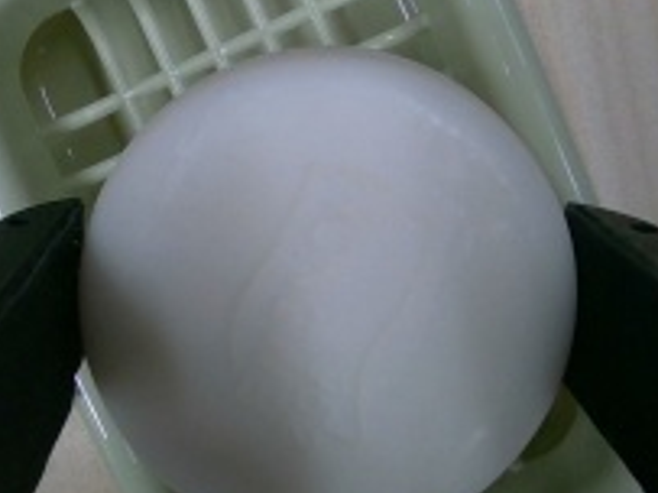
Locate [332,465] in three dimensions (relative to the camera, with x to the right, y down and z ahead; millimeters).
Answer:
(0, 22, 75)

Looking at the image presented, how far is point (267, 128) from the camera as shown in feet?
0.23

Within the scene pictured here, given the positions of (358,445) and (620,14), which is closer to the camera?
(358,445)

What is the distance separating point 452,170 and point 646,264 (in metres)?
0.03

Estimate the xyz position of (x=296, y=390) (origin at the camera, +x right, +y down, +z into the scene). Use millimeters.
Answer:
(-3, 15, 73)

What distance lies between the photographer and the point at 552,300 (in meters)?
0.08

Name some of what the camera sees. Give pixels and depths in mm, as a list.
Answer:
- pale-green dish [53,14]: 103 mm
- white soap [325,290]: 71 mm

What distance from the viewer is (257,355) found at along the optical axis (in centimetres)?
7.2

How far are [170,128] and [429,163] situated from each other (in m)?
0.03

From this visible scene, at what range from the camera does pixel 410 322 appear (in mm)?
73

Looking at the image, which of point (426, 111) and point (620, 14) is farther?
point (620, 14)

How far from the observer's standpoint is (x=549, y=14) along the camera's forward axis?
5.33 inches

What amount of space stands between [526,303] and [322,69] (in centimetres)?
3.2

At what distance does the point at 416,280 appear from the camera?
0.07m

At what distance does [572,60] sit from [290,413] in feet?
0.32

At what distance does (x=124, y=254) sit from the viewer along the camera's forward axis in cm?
7.2

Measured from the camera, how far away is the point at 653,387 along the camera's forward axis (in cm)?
8.0

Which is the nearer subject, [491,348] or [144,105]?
[491,348]
